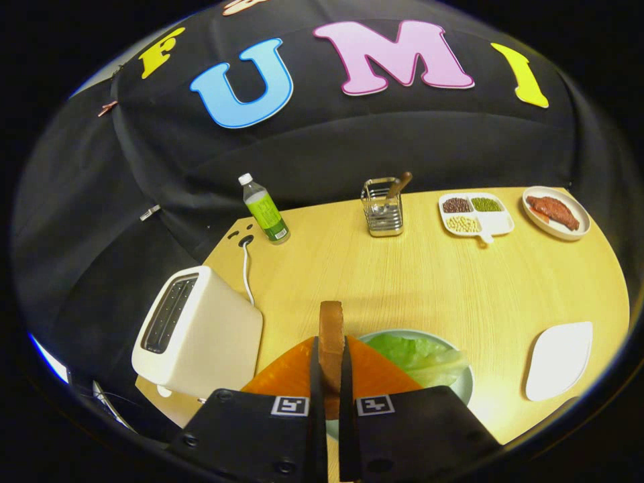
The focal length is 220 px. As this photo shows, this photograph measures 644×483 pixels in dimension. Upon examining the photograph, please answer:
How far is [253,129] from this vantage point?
1.837ft

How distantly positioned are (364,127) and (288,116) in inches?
8.33

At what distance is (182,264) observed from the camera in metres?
0.811

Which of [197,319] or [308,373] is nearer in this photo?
[308,373]

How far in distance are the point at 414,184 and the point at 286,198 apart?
1.348 feet

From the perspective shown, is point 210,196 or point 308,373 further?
point 210,196

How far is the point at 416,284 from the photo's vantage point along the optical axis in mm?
333

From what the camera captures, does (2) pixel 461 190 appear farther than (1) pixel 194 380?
Yes

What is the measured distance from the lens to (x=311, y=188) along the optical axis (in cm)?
67.4

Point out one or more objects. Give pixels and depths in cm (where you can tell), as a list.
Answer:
- white toaster [196,332]: 20.3 cm
- wooden table [435,282]: 32.2 cm
- pale green plate [465,389]: 15.5 cm
- green-labelled bottle [264,209]: 51.9 cm
- metal utensil holder [382,208]: 42.0 cm
- empty white tray [559,359]

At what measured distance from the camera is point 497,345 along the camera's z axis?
7.56 inches

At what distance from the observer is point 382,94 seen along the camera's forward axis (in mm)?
421

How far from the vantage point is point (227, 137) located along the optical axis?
0.588 m

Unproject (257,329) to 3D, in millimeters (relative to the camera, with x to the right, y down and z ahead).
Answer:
(-107, 162, 323)

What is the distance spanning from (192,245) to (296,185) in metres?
0.571

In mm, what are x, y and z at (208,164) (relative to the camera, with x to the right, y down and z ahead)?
(-408, -319, 673)

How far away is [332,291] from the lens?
0.383 m

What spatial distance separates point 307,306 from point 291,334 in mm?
66
